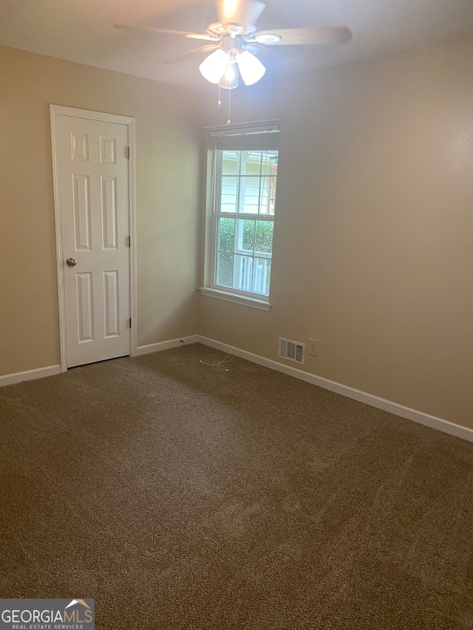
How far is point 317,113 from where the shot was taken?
3447 millimetres

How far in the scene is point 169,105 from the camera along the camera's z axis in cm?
404

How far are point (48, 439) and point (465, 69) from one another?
336 cm

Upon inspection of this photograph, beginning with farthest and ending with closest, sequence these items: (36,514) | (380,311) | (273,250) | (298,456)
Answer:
(273,250) > (380,311) > (298,456) > (36,514)

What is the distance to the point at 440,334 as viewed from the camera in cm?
302

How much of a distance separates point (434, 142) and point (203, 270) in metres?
2.47

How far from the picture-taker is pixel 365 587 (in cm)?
179

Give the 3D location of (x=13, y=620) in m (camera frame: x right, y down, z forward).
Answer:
(-0.79, 1.08, 1.60)

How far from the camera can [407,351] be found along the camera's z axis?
3.20 metres

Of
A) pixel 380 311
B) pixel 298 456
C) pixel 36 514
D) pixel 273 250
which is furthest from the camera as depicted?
pixel 273 250

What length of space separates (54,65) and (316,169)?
2.08m

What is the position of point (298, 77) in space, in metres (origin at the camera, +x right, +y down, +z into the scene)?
(0.48, -1.84, 3.52)

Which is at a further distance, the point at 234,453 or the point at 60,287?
the point at 60,287

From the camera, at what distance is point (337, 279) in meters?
3.52

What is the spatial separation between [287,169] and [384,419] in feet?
6.84

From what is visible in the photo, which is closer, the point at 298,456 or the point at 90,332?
the point at 298,456

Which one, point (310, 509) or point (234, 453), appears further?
point (234, 453)

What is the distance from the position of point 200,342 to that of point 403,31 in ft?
10.5

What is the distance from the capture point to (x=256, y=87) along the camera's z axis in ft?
12.5

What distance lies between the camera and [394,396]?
3311mm

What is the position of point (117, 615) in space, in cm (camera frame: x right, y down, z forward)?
(-43, 108, 163)

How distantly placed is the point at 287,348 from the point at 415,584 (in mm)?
2288

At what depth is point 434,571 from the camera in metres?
1.89
